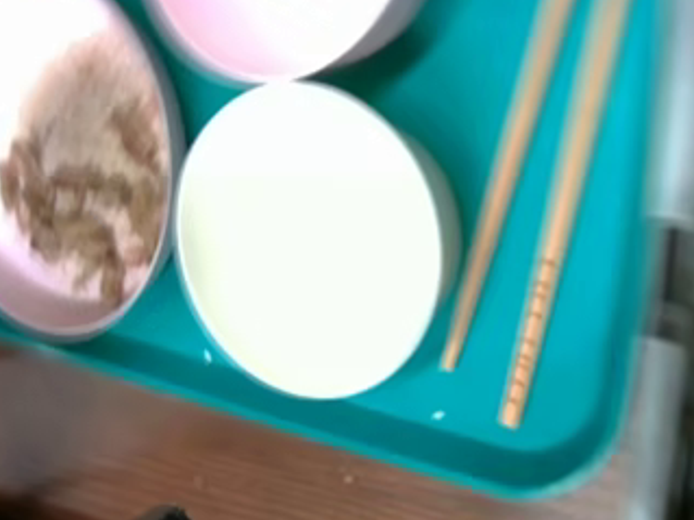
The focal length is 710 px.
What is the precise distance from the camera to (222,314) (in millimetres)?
301

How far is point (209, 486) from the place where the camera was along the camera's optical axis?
390 millimetres

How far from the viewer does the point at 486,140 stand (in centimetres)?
27.7

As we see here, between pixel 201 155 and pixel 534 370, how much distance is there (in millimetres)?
158

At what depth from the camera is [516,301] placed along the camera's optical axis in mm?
280

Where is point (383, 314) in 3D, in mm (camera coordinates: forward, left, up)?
(259, -14, -20)

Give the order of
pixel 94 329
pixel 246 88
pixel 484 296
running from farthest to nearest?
pixel 94 329, pixel 246 88, pixel 484 296

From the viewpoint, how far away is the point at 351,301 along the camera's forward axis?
0.873 feet

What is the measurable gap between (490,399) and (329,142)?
12.5 centimetres

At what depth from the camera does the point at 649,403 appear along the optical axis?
0.161m

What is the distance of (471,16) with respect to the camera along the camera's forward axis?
10.79 inches

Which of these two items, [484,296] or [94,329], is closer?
[484,296]

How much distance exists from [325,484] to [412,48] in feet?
0.682

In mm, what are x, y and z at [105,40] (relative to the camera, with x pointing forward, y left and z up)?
(365, 113, 105)

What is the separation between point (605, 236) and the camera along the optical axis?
256mm

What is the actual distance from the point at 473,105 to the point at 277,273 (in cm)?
10.1

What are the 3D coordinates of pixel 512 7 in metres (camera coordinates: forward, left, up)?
(0.264, -0.063, 0.096)

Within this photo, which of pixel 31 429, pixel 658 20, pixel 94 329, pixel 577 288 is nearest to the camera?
pixel 658 20

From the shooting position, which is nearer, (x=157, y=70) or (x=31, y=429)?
(x=157, y=70)

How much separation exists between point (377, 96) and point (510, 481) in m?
0.170

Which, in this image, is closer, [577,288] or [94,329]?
[577,288]

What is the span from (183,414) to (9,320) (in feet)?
0.405

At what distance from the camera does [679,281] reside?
159mm
